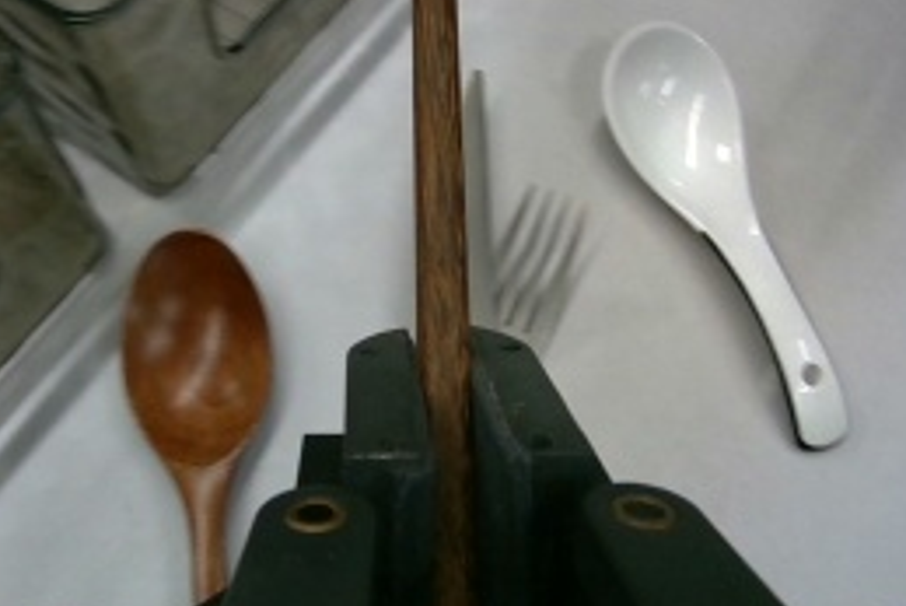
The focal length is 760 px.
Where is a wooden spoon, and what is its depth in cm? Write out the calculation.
Location: (197, 348)
Opposite edges: (138, 416), (260, 416)
Span in pixels = 260 − 138 = 122 px
Real span ≈ 3.3 cm
Distance = focal length × real span ÷ span in pixels = 760 × 3.3 ÷ 122 = 20.6 cm
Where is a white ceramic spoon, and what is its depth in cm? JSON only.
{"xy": [673, 106], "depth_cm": 24.5}
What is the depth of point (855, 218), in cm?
23.9
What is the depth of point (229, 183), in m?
0.238
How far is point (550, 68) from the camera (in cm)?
25.7
